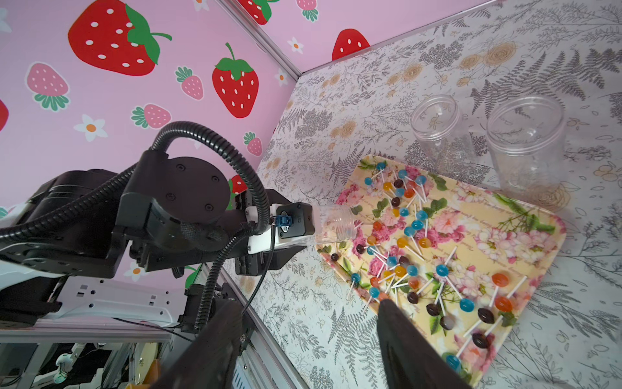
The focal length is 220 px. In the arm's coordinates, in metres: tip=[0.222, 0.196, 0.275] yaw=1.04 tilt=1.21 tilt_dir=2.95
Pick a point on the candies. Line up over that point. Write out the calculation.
Candies: pixel (408, 231)
Spot straight below the gripper: (455, 342)
Gap right in the picture ≈ -0.015 m
Gap up in the picture ≈ 0.133 m
Picture right, in the arm's axes = (cos(yaw), sin(yaw)) = (cos(1.04), sin(1.04)) = (0.506, 0.862)
Picture up, in the arm's axes = (-sin(yaw), cos(yaw)) = (-0.862, 0.506)
Move = gap right · picture right + gap up · picture up = -0.015 · (0.506, 0.862) + 0.133 · (-0.862, 0.506) = (-0.122, 0.054) m
New position = tip + move = (0.222, 0.196) + (-0.122, 0.054) = (0.100, 0.250) m
Distance to move = √((-0.122)² + 0.054²) = 0.133 m
Lined up already (within 0.02 m)? 0.133 ≥ 0.02, so no
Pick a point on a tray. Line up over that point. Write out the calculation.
Tray: pixel (525, 243)
Spot straight below the gripper: (455, 342)
Gap right in the picture ≈ 0.103 m
Gap up in the picture ≈ 0.086 m
Picture right, in the arm's axes = (cos(yaw), sin(yaw)) = (cos(1.04), sin(1.04)) = (0.506, 0.862)
Picture up, in the arm's axes = (-sin(yaw), cos(yaw)) = (-0.862, 0.506)
Move = gap right · picture right + gap up · picture up = 0.103 · (0.506, 0.862) + 0.086 · (-0.862, 0.506) = (-0.022, 0.132) m
New position = tip + move = (0.222, 0.196) + (-0.022, 0.132) = (0.200, 0.328) m
Distance to move = √((-0.022)² + 0.132²) = 0.134 m
Lined up already (within 0.02 m)? 0.134 ≥ 0.02, so no
